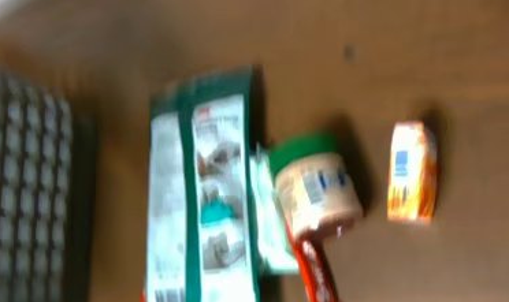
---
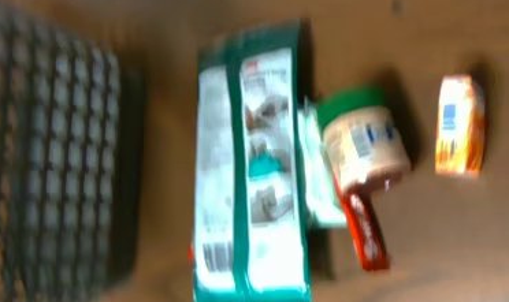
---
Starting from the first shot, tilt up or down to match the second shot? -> down
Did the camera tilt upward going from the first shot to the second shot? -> no
